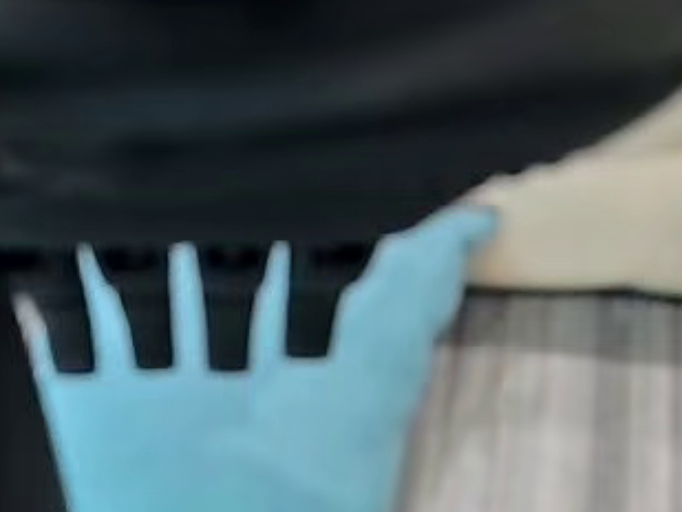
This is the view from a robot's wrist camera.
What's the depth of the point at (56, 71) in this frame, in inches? 2.0 inches
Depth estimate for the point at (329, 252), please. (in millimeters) 107 millimeters
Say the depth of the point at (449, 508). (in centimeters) 64.4 centimeters
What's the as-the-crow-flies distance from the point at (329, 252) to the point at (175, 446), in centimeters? 49.8 centimeters
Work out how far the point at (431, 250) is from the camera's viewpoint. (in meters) 0.581 meters
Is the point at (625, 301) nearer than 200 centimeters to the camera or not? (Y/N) Y
